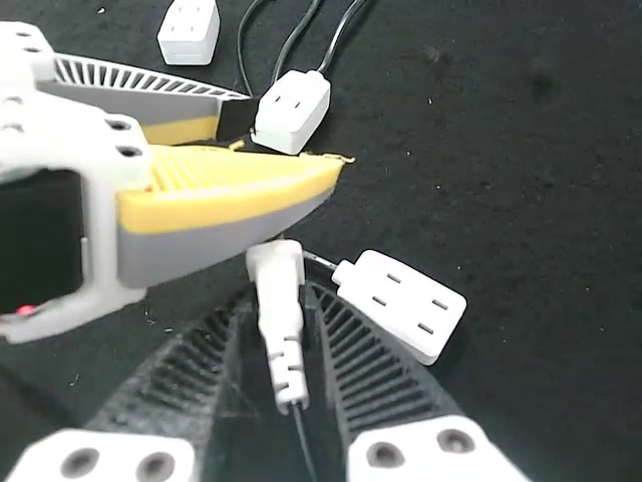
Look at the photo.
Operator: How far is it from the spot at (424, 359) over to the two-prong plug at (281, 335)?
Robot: around 3.5 in
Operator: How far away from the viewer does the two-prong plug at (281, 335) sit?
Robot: around 4.5 in
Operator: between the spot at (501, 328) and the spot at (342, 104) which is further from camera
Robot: the spot at (342, 104)
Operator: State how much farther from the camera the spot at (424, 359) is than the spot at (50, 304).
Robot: around 3.6 in
